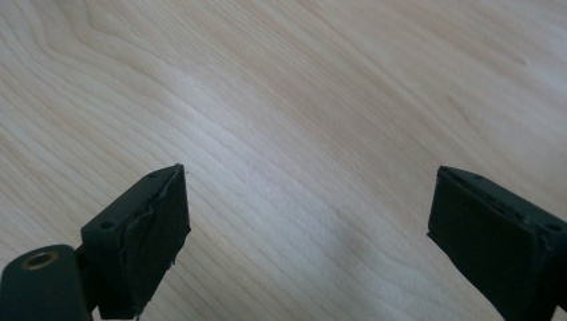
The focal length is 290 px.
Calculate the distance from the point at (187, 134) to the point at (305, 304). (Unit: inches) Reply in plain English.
The point at (187, 134) and the point at (305, 304) are 4.0 in apart.

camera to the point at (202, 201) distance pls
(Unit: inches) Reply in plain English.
The depth of the point at (202, 201) is 5.5 in.

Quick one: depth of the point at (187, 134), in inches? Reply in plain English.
The distance from the camera to the point at (187, 134) is 6.0 in.

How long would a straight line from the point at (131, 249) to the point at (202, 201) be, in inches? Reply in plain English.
From the point at (131, 249) to the point at (202, 201) it is 3.0 in.

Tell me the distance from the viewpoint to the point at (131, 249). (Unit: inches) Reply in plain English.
The point at (131, 249) lies at roughly 2.5 in from the camera.

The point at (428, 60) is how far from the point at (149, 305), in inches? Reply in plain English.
The distance of the point at (149, 305) from the point at (428, 60) is about 7.9 in.

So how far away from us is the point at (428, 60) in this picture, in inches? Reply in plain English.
The point at (428, 60) appears at a camera distance of 7.1 in.

